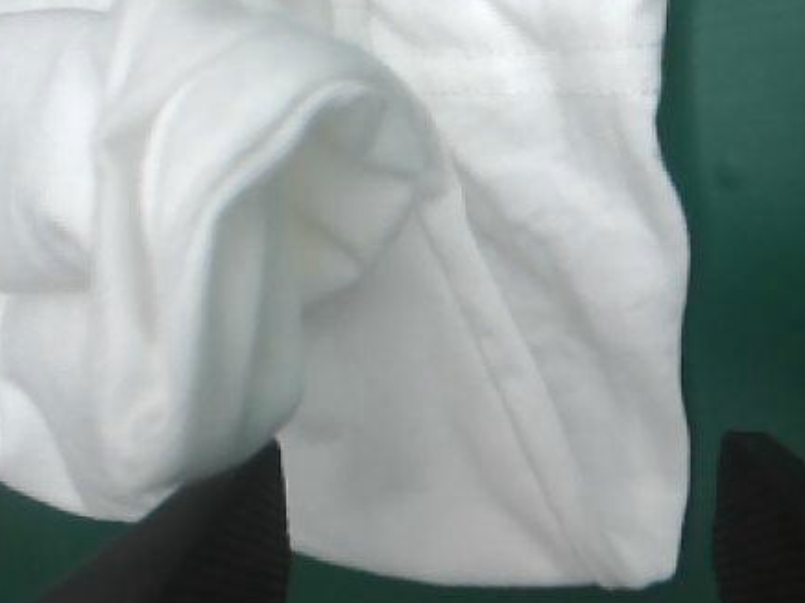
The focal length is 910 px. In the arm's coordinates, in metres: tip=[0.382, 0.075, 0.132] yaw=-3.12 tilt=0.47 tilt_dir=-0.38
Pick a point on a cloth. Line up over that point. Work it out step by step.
Cloth: at (458, 185)
Going straight down, the gripper lands at: (595, 401)
Error right in the picture ≈ -0.026 m
Error up in the picture ≈ 0.038 m
Picture right, in the arm's axes = (cos(yaw), sin(yaw)) = (cos(-3.12), sin(-3.12)) = (-1.000, -0.022)
Picture up, in the arm's axes = (-sin(yaw), cos(yaw)) = (0.022, -1.000)
Move = error right * picture right + error up * picture up = -0.026 * (-1.000, -0.022) + 0.038 * (0.022, -1.000) = (0.027, -0.037) m
Target = tip + move = (0.382, 0.075) + (0.027, -0.037) = (0.409, 0.038) m
Distance to move = sqrt(0.027^2 + (-0.037)^2) = 0.046 m
Already lined up (within 0.02 m)? 0.046 >= 0.02, so no
